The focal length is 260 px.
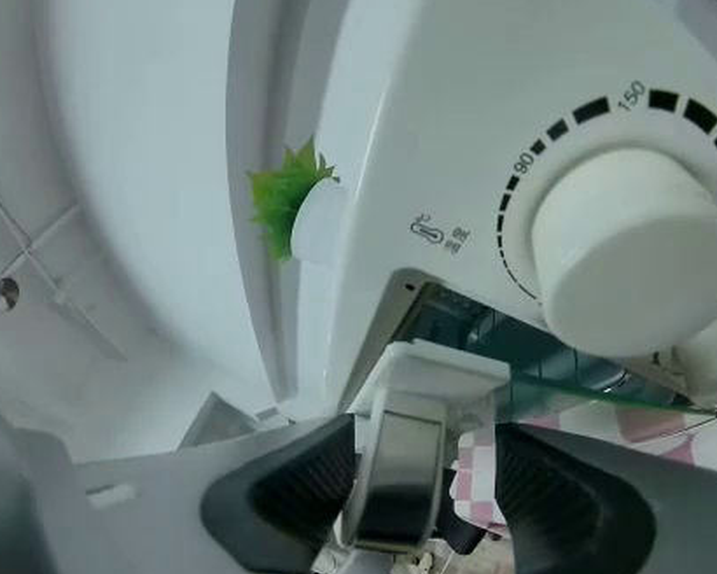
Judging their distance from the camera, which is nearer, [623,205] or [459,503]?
[623,205]

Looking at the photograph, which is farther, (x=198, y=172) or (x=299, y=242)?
(x=198, y=172)

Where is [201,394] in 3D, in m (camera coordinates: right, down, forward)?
(-1.591, 1.031, 2.442)

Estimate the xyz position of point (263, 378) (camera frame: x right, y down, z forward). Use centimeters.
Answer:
(-71.9, 66.4, 190.6)

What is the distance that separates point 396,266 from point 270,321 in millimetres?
1438

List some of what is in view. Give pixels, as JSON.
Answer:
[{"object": "door handle", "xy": [404, 441]}]

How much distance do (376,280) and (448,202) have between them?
0.096ft

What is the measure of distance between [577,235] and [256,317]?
131.7cm

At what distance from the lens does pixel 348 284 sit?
0.072 m

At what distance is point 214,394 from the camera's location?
254.8 cm

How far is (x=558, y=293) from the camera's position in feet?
0.105

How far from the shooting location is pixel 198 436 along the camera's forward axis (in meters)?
2.508

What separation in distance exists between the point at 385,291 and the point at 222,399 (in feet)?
10.639

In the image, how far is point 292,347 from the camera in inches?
65.03

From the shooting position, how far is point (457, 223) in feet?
0.151

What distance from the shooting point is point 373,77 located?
0.482 m

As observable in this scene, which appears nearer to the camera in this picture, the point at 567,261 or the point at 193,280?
the point at 567,261

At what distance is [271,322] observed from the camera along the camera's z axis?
4.726 feet
